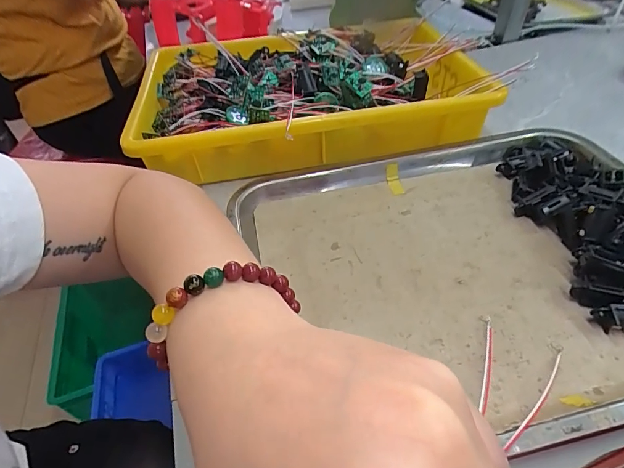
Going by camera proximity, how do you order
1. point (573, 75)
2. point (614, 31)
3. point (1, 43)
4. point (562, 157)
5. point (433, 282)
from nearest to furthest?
1. point (433, 282)
2. point (562, 157)
3. point (573, 75)
4. point (614, 31)
5. point (1, 43)

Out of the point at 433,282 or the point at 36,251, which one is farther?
the point at 433,282

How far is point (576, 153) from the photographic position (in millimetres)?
345

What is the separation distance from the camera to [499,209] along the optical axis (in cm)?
33.5

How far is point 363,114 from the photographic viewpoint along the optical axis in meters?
0.35

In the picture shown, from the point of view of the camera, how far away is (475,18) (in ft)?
2.75

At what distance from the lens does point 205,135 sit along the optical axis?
0.34m

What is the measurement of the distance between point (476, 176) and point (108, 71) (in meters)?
0.80

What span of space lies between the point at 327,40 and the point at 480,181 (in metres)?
0.23

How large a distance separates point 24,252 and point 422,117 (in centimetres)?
33.2

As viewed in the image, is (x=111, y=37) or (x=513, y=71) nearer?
(x=513, y=71)

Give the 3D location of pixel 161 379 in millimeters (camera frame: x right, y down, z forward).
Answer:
(-297, 287, 748)

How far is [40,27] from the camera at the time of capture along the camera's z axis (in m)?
0.74

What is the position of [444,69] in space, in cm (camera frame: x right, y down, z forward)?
(16.4, -20.3, 46.7)

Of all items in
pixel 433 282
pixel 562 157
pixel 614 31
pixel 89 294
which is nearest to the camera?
pixel 433 282

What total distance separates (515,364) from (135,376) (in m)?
0.71

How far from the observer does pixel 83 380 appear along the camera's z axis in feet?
3.05

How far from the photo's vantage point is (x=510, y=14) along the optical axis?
1.937 feet

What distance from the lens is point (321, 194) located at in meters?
0.35

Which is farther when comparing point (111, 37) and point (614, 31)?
point (111, 37)

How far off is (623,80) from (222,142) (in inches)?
20.92

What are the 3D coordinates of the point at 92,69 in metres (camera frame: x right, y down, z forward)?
(-0.464, -0.348, 0.802)

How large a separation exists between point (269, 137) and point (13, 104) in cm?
80.7
